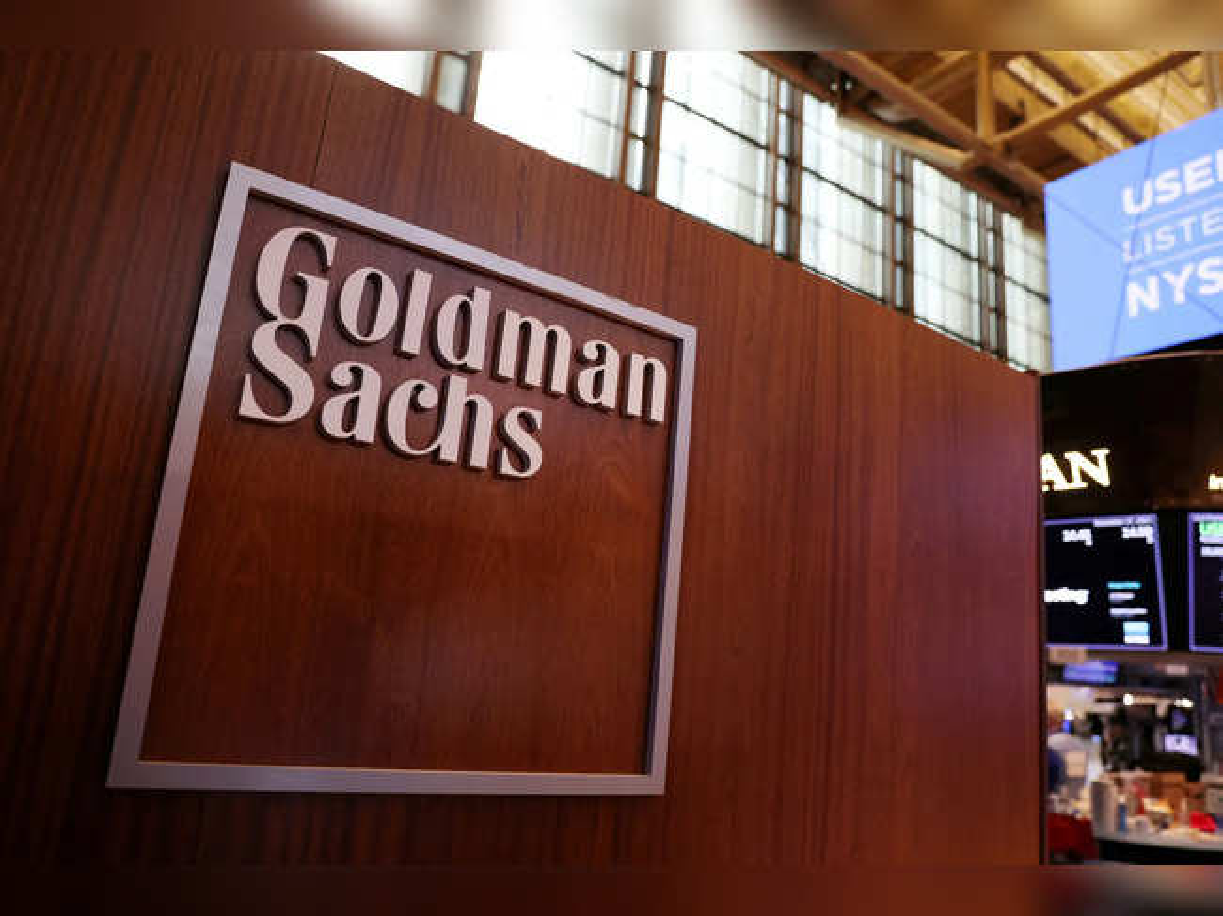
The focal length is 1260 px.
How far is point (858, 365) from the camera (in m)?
1.651
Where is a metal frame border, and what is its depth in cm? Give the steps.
Position in the image: (181, 484)
Opposite edges: (373, 789), (390, 219)
Span in pixels = √((390 - 373)² + (789 - 219)²) = 570 px
True span ≈ 56.0 cm
Distance = focal length · true span / span in pixels = 1260 · 56.0 / 570 = 123.8 cm
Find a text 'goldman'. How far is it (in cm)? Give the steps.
Position in the image: (448, 347)
Opposite edges: (256, 328), (663, 414)
Span in pixels = √((663 - 256)² + (414 - 328)²) = 416 px
True span ≈ 43.8 cm
Distance = focal length · true span / span in pixels = 1260 · 43.8 / 416 = 132.7 cm
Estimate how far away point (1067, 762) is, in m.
3.676
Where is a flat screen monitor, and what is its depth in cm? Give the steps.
Position in the image: (1103, 584)
Opposite edges: (1088, 518), (1120, 647)
Span in pixels = √((1120 - 1088)² + (647 - 518)²) = 133 px
True span ≈ 31.6 cm
Distance = focal length · true span / span in pixels = 1260 · 31.6 / 133 = 299.4 cm
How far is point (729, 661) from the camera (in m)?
1.471
